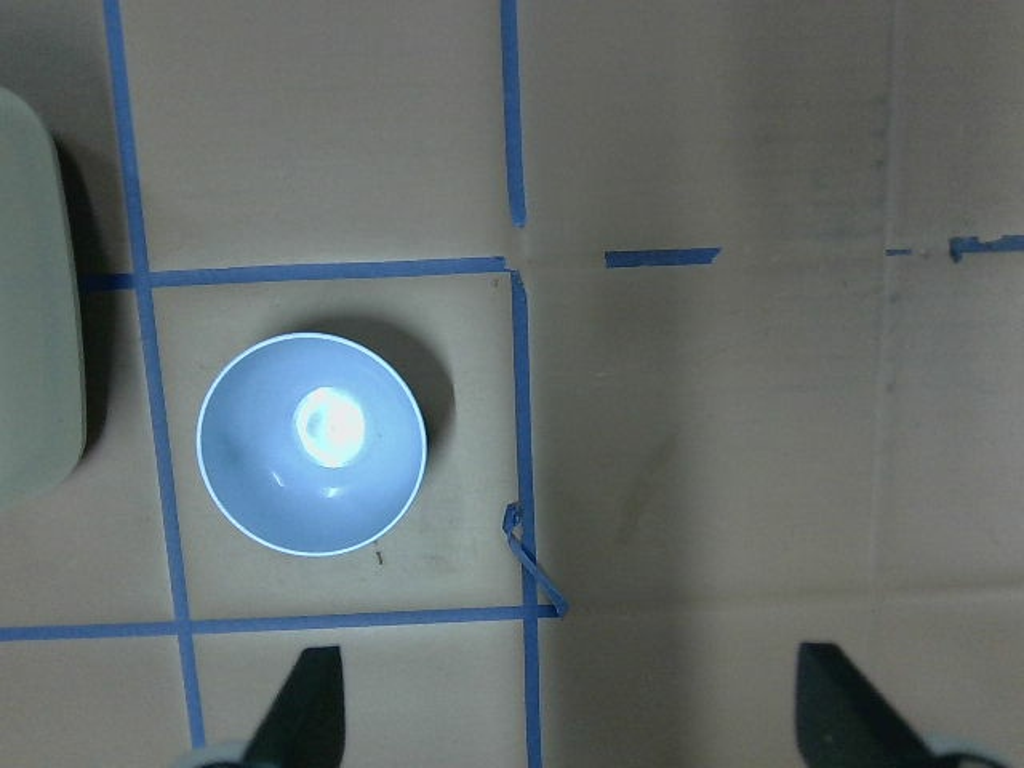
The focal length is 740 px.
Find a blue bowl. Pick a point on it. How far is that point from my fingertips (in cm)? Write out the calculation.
Where the fingertips would meet: pixel (573, 652), depth ≈ 16.0 cm
Blue bowl: pixel (311, 436), depth ≈ 49.0 cm
Ahead = object depth − fingertip depth = 49.0 − 16.0 = 33.0 cm
Right of the fingertips ≈ -14.9 cm
Down from the fingertips ≈ -2.3 cm
Straight-line distance = √(ahead² + right² + down²) = √(33.0² + (-14.9)² + (-2.3)²) = 36.3 cm
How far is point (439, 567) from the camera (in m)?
0.510
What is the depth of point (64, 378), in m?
0.461
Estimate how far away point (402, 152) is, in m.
0.461
